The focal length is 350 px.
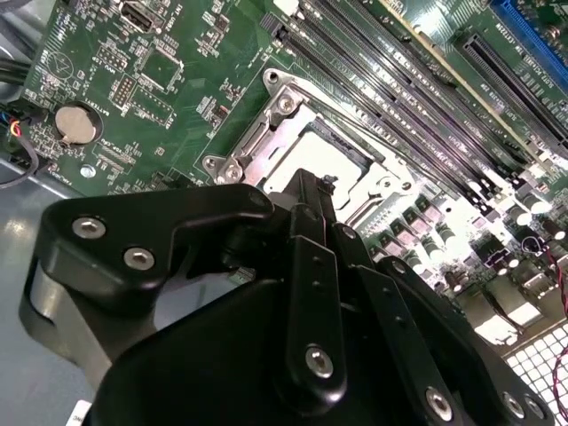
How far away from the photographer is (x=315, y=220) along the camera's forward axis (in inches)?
4.65

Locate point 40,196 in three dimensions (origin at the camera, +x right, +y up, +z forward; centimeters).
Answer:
(-13.0, 0.8, 18.6)

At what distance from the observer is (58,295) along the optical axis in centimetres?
7.1

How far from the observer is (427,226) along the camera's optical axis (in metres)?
0.204

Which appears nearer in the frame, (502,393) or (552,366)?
(502,393)

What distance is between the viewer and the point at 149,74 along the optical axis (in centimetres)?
17.0

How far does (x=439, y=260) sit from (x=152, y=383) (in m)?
0.208

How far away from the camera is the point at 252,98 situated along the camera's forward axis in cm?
17.5

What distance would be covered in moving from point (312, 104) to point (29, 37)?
5.80 inches

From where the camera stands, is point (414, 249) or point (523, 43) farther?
point (414, 249)

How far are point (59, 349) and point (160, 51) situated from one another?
13.8 cm

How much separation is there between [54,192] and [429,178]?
21.0 centimetres

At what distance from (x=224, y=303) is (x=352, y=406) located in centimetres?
3.2

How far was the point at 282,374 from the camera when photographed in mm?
61

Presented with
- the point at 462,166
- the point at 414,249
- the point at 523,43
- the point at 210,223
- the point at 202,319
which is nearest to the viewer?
the point at 202,319

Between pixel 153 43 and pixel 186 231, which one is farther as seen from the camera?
pixel 153 43

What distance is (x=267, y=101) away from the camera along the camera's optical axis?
173 millimetres

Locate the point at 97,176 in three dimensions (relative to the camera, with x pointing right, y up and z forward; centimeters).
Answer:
(-10.5, 2.0, 19.7)

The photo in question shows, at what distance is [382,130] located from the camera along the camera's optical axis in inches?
7.10

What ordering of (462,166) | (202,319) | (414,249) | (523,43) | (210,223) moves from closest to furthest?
(202,319), (210,223), (523,43), (462,166), (414,249)

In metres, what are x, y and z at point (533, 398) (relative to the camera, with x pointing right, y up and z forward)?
(0.059, -0.044, 0.082)

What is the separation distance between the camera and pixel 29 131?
0.184 meters

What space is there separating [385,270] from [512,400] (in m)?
0.047
